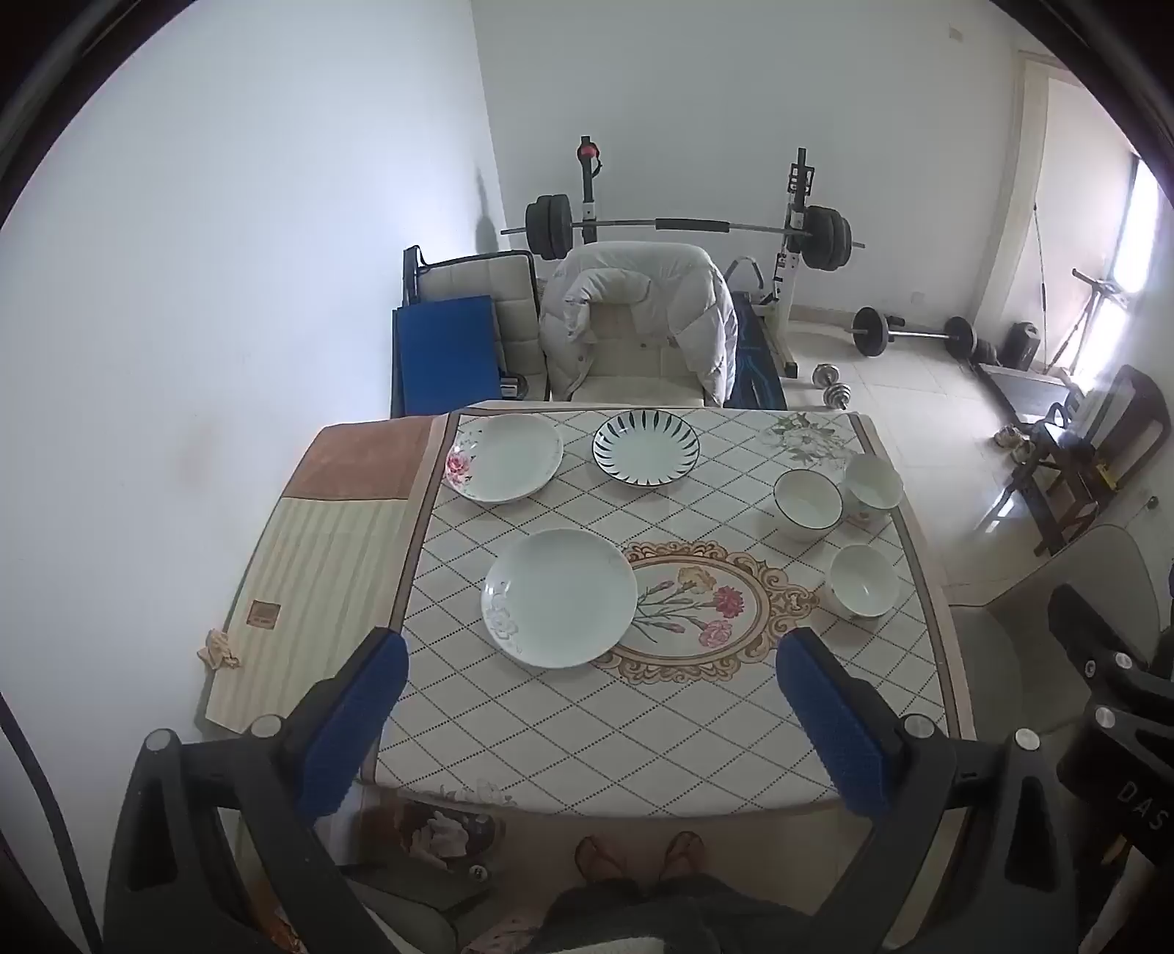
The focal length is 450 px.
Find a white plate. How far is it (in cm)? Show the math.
Position in the image: (560, 594)
Edge pixels: (481, 598), (636, 598)
Span in the image = 636 − 481 = 155 px
Actual span ≈ 20.9 cm
Distance = focal length × actual span / span in the image = 450 × 20.9 / 155 = 60.7 cm
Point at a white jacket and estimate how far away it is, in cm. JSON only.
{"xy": [674, 289], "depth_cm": 113.8}
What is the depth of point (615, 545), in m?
0.66
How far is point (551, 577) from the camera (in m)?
0.63
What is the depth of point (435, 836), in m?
0.77
